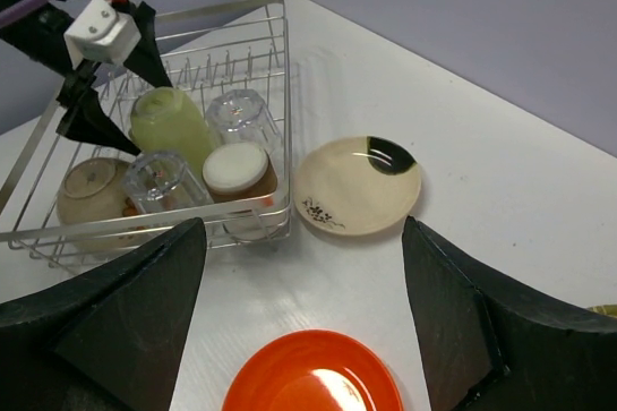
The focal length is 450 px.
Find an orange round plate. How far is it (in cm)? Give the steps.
Position in the image: (315, 388)
Opposite edges: (229, 389), (396, 389)
Size in the image = 396 - 229 = 167 px
True size ≈ 14.3 cm
Distance = focal length * true size / size in the image = 450 * 14.3 / 167 = 38.5 cm
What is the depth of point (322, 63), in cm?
72.7
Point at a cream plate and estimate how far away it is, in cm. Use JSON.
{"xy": [358, 185], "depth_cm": 53.3}
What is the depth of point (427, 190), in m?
0.52
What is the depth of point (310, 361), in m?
0.40
